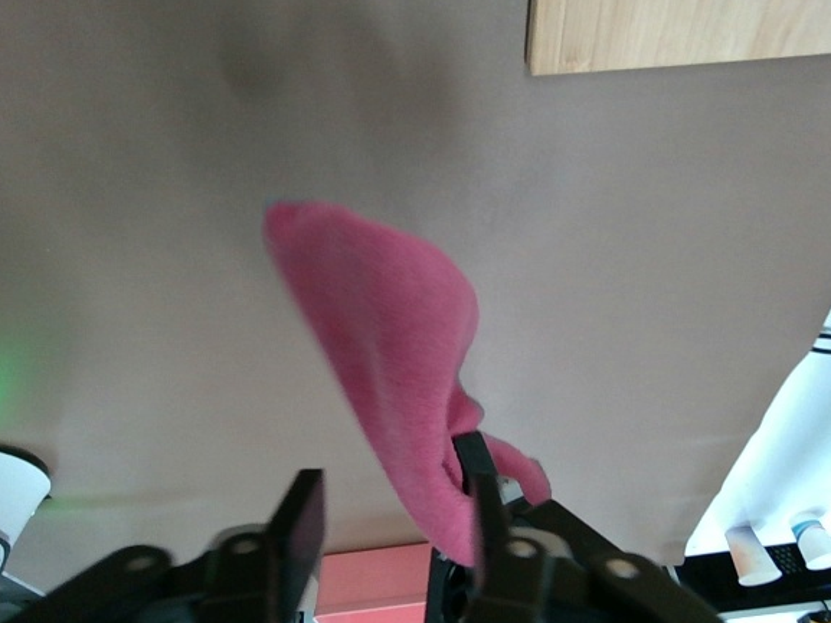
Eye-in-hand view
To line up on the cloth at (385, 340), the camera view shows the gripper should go up.
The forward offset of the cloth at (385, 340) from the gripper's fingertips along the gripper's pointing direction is 4 centimeters.
